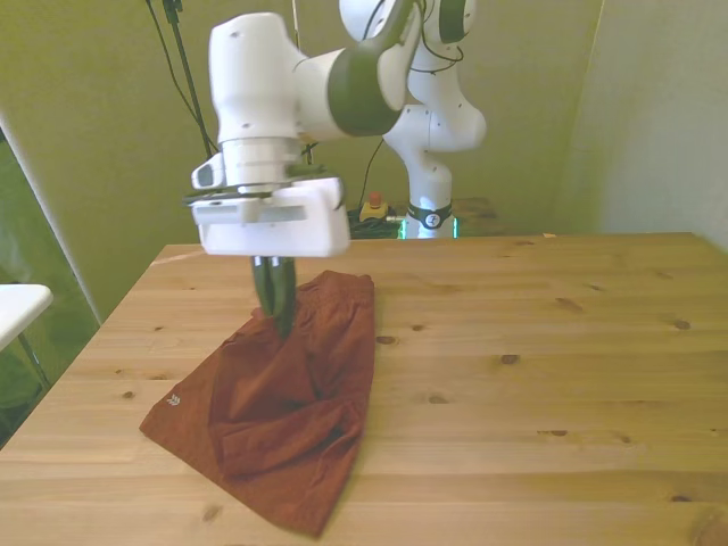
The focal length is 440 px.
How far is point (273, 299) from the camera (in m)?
0.515
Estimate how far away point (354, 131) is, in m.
0.491
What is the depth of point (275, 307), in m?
0.516
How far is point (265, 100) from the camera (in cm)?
44.8
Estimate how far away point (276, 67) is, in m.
0.451
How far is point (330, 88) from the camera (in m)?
0.468
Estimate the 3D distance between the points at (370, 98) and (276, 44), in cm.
10.9
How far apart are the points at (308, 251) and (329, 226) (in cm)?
3.8
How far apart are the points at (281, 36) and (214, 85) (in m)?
0.087
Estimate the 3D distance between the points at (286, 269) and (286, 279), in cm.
1.3
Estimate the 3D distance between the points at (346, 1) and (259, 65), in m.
0.255
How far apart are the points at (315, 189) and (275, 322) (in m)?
0.171
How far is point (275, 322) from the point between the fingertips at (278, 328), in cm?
1.8
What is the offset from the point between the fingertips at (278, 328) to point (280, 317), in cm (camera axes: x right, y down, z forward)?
0.6, -1.4, -1.5
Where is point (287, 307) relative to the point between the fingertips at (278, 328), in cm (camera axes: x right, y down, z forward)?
1.2, -2.6, -0.8
